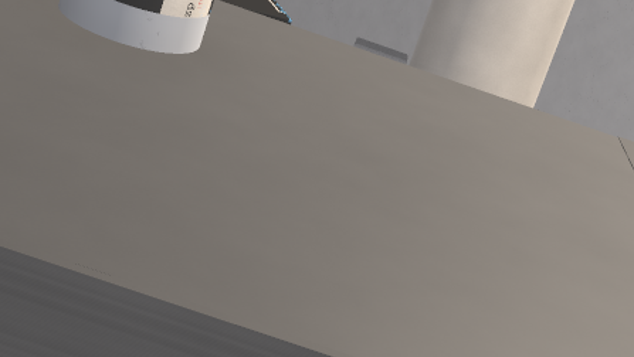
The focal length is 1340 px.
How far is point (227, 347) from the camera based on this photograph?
1.077 feet

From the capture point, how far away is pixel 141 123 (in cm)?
43.4

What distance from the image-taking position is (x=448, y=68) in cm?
77.4

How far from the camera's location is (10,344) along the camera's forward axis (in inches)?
13.08

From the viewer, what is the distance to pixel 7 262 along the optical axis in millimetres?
325

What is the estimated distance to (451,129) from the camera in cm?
54.8

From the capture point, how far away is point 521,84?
77.4 cm

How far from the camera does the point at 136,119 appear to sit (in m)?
0.437
